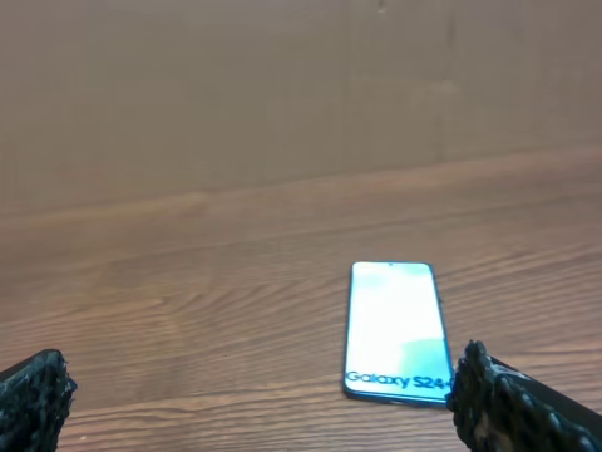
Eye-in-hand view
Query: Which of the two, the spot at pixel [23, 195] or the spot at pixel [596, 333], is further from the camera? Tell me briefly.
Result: Farther: the spot at pixel [23, 195]
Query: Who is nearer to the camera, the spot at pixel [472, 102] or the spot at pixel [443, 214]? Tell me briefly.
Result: Going with the spot at pixel [443, 214].
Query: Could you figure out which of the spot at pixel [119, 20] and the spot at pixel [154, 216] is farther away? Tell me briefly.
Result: My answer is the spot at pixel [154, 216].
